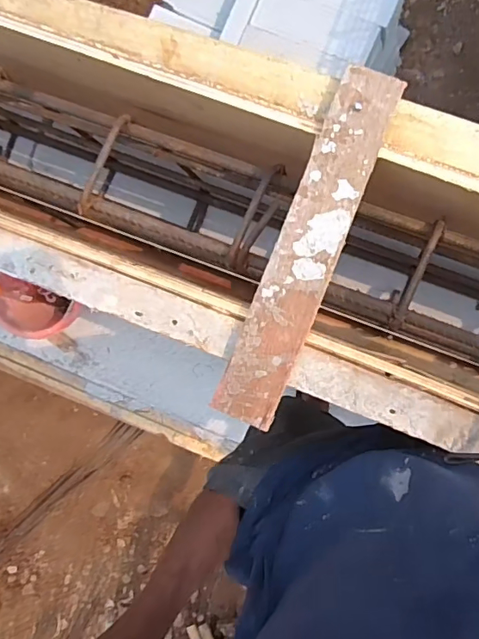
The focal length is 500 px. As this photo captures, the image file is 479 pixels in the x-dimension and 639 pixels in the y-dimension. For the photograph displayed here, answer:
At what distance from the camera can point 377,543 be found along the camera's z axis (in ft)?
1.11

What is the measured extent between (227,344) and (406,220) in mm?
203

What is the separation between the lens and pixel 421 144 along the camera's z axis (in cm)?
38.6

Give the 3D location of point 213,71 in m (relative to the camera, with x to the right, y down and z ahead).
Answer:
(-0.018, -0.205, 0.425)

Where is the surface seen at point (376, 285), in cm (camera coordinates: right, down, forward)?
(19.3, -4.7, 67.4)

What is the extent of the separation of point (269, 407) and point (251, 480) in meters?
0.15

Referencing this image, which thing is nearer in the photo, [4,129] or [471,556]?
[471,556]

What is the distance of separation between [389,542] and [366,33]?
2343 mm

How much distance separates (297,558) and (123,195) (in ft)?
1.88

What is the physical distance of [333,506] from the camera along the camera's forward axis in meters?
0.41

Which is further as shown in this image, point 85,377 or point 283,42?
point 283,42

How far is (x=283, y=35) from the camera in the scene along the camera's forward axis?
2225mm

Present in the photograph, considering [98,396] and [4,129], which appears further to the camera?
[98,396]

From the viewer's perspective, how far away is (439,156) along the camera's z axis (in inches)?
15.05

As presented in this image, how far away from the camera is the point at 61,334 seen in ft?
4.71

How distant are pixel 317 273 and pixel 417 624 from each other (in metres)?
0.24

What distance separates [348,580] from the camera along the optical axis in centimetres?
32.1

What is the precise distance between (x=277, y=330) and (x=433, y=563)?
0.20 meters

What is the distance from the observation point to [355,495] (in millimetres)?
399

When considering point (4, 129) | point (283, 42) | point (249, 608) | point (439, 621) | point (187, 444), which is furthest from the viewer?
point (283, 42)

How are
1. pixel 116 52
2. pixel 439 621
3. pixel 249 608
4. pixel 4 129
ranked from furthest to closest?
pixel 4 129
pixel 116 52
pixel 249 608
pixel 439 621

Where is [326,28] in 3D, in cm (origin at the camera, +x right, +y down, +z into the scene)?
(39.0, -126.1, 216.7)

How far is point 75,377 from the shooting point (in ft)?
4.78
